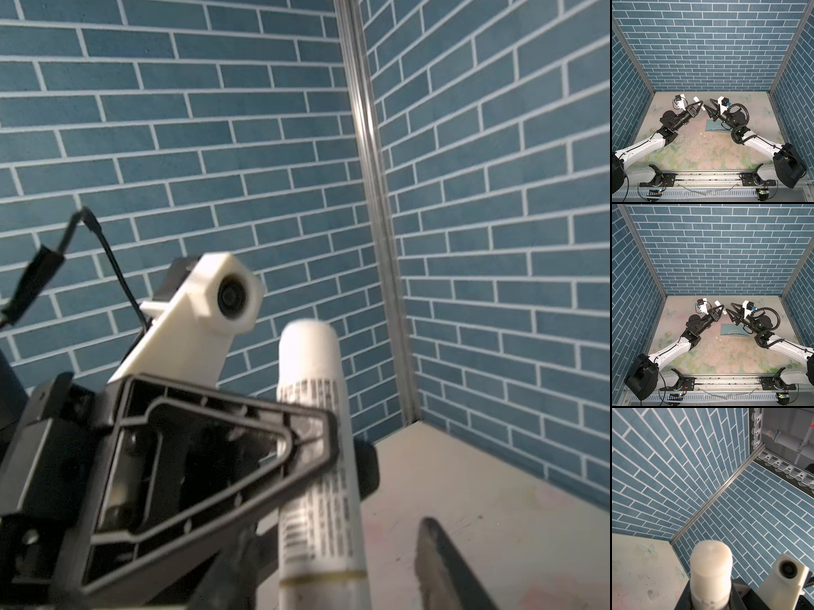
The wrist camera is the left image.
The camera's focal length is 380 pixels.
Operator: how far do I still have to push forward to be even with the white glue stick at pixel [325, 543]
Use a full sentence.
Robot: Moving straight along its axis, the tool tip reaches the level of the white glue stick at pixel [325, 543] after 0.005 meters.
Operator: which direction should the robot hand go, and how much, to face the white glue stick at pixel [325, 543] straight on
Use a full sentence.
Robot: For the TCP to aim directly at the white glue stick at pixel [325, 543], the required in-plane correction is 0.001 meters to the left and 0.008 meters down.
